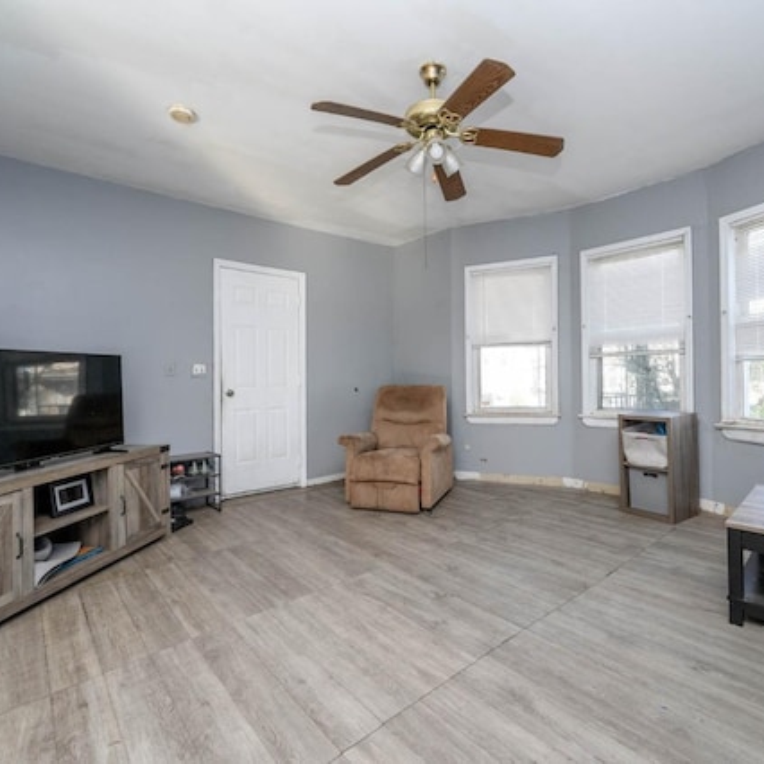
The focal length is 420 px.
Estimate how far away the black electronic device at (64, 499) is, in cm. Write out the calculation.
Edge pixels: (36, 504), (93, 490)
Actual span: about 34.1 cm
Apparent span = sqrt((93 - 36)^2 + (504 - 490)^2) = 59 px
Depth = focal length * actual span / apparent span = 420 * 34.1 / 59 = 242.7 cm
